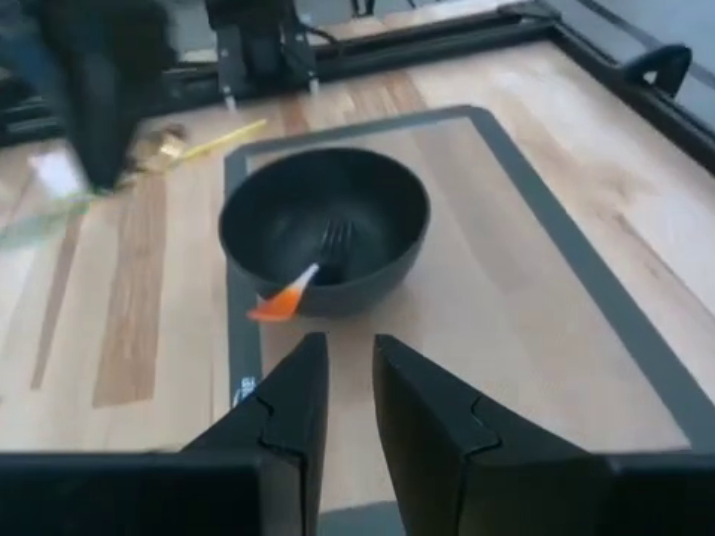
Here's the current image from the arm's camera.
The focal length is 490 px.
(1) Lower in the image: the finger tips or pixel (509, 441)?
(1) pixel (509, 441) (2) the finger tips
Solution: 1
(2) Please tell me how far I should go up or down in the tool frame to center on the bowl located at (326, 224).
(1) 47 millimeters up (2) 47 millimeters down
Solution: 2
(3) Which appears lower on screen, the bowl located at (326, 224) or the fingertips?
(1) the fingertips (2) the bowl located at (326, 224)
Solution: 1
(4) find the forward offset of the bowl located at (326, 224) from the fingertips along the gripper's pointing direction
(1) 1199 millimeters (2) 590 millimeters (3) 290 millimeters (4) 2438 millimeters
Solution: 3
